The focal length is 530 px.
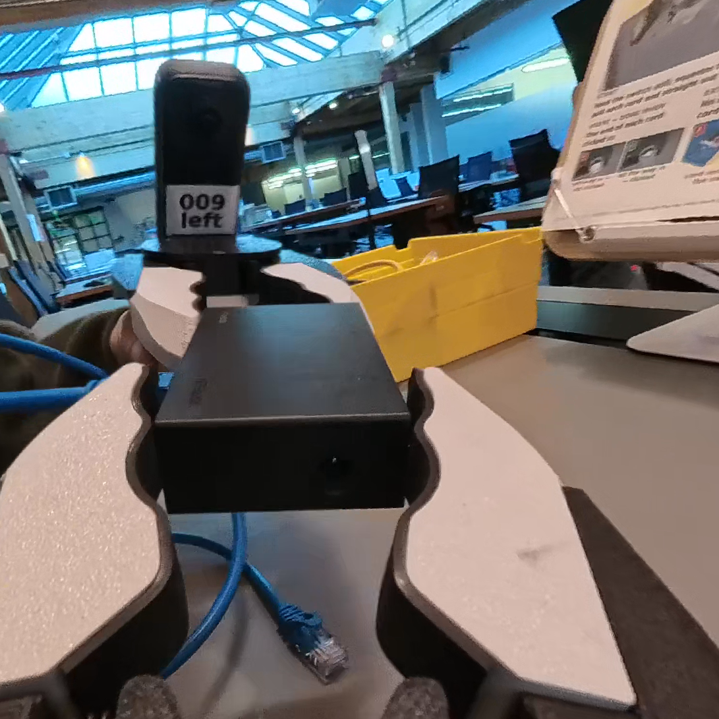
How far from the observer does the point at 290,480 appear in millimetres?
112

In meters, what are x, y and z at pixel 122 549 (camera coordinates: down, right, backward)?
(0.028, -0.035, -0.070)

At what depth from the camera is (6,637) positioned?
0.06 metres

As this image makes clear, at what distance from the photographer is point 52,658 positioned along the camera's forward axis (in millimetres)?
55

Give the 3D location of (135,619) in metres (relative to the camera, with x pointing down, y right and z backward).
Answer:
(0.034, -0.029, -0.061)

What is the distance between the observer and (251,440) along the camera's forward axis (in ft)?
0.35

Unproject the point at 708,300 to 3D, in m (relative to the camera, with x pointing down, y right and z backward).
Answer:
(-0.049, 0.333, -0.591)

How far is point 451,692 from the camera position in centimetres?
6.8

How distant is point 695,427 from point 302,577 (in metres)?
0.25

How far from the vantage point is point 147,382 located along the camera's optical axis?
0.11 meters

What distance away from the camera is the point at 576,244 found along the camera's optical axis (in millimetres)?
465

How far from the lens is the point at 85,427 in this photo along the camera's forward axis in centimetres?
9.5

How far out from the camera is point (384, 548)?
26.9cm
